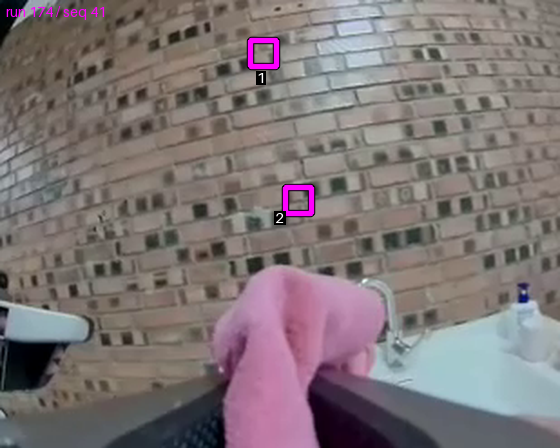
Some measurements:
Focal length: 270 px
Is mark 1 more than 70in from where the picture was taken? No
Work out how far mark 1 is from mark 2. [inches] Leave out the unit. 18.5
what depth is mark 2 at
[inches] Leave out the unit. 29.8
